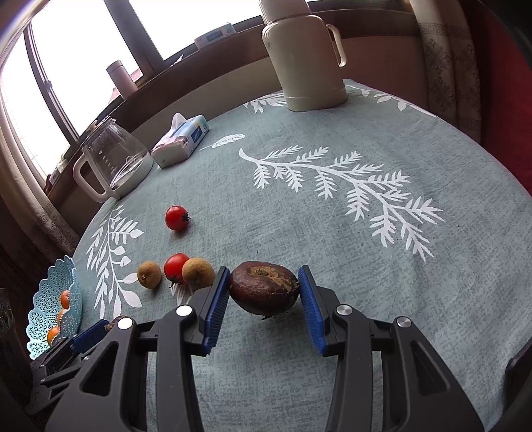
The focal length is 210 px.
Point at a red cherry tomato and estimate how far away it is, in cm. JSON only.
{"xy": [174, 264], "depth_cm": 16.5}
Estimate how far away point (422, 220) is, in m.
0.124
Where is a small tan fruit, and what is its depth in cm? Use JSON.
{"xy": [148, 272], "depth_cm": 17.5}
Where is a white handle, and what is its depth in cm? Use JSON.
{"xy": [342, 53], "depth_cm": 28.5}
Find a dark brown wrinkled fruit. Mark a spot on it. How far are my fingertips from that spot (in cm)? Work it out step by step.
Where the fingertips would meet: pixel (265, 276), depth ≈ 12.9 cm
Dark brown wrinkled fruit: pixel (263, 288), depth ≈ 10.1 cm
Forward = object depth - fingertip depth = 10.1 - 12.9 = -2.8 cm
Right of the fingertips ≈ -0.2 cm
Down from the fingertips ≈ -0.1 cm
Straight-line distance = √(forward² + right² + down²) = √((-2.8)² + (-0.2)² + (-0.1)²) = 2.8 cm
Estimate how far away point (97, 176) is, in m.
0.370
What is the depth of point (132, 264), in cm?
22.4
